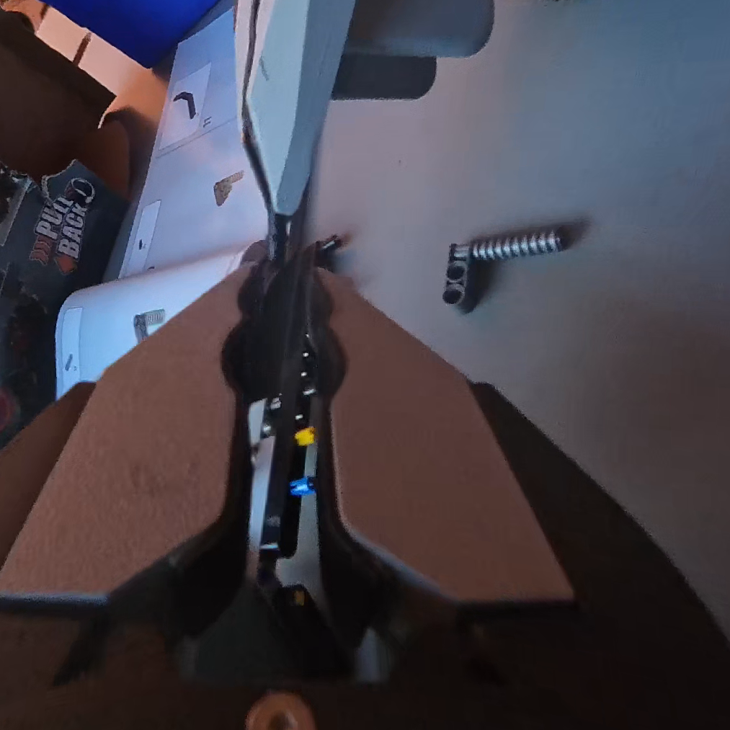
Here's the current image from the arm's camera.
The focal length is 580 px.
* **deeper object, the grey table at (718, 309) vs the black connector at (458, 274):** black connector
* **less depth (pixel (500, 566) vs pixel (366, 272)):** pixel (500, 566)
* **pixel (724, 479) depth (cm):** 14.1
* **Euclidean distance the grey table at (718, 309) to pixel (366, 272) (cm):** 10.7
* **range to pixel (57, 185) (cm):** 28.5
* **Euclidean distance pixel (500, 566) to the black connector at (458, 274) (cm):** 12.8
